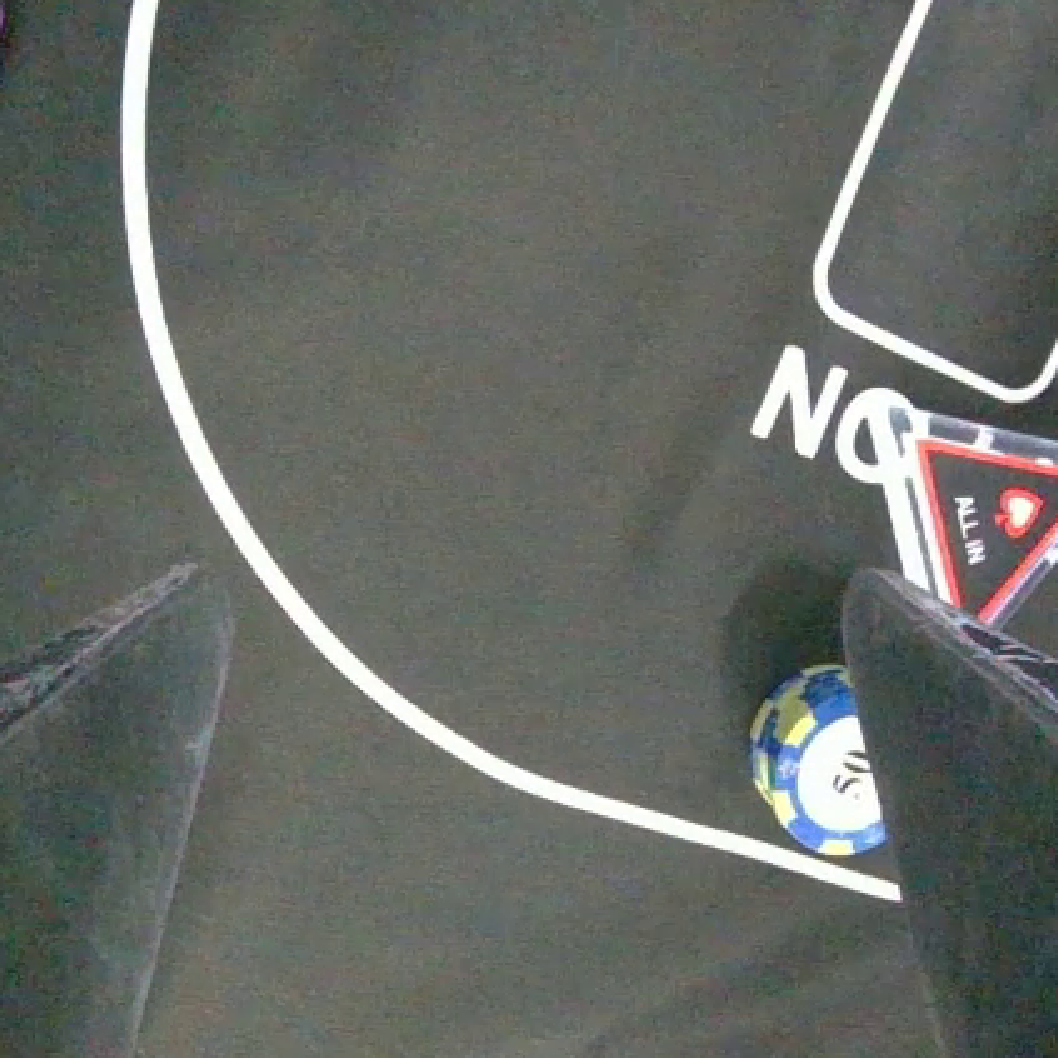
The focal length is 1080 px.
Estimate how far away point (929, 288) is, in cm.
25.2
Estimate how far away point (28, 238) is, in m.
0.21
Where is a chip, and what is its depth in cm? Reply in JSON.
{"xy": [811, 769], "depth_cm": 24.2}
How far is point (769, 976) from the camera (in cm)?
27.0
